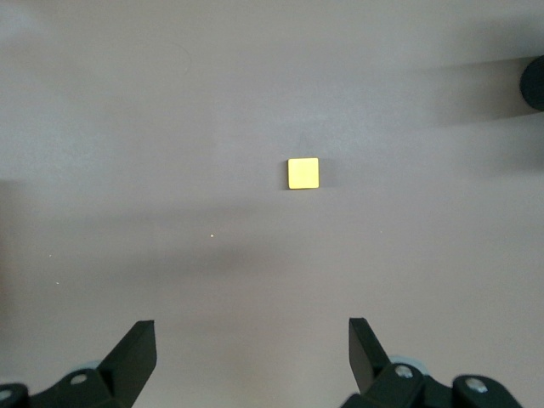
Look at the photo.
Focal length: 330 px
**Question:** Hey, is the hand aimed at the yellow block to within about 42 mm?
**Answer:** nope

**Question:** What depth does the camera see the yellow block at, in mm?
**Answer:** I'd say 556 mm.

